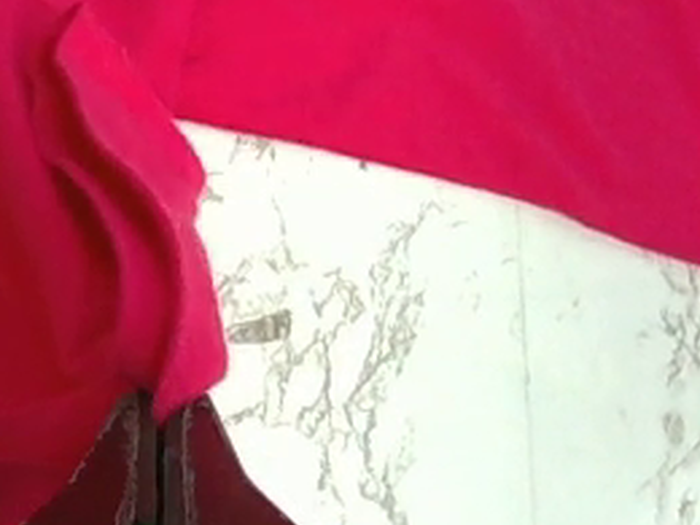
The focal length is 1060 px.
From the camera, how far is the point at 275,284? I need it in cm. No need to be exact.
32 cm

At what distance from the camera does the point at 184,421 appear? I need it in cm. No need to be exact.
13 cm

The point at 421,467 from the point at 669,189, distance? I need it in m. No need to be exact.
0.18 m

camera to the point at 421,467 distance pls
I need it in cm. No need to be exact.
34 cm

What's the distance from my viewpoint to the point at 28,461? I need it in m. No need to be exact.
0.17 m

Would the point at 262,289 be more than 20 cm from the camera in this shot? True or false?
True

